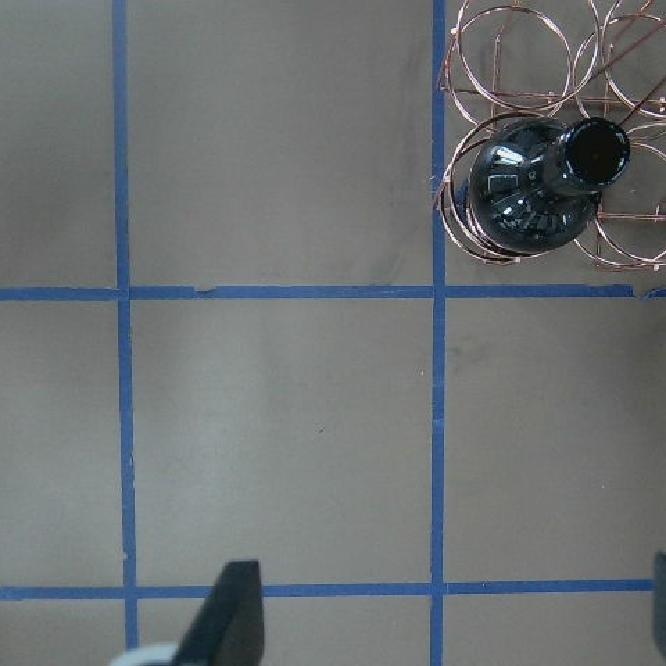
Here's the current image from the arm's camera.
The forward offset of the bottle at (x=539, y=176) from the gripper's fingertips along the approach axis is 0.15 meters.
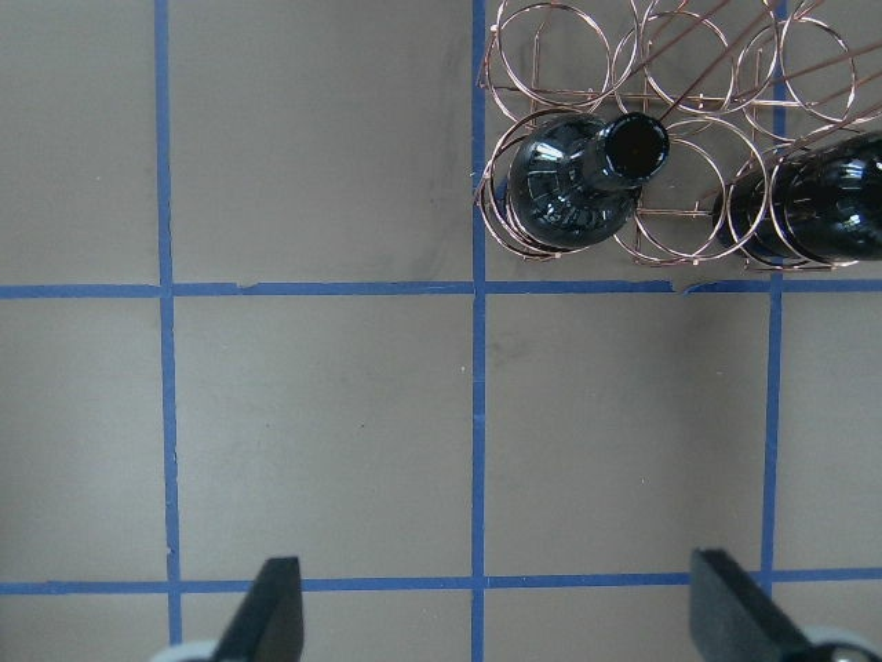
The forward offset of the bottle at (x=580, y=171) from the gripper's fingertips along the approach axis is 0.14 meters.
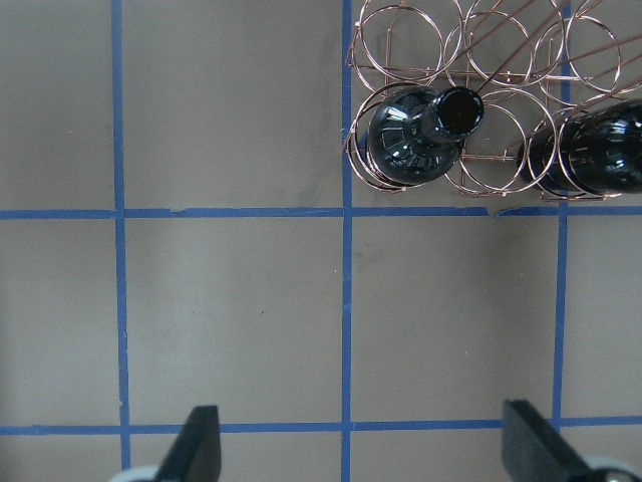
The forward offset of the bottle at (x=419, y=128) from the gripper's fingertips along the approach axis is 0.14 meters.
